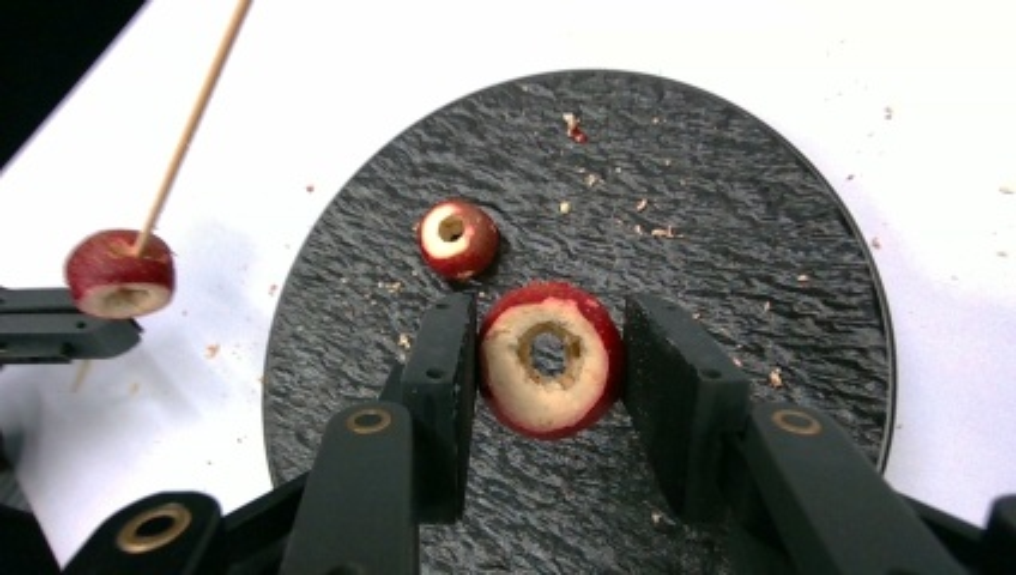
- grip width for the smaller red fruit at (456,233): 2.7 centimeters
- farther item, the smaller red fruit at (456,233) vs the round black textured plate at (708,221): The smaller red fruit
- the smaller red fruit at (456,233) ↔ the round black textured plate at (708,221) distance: 9.1 centimeters
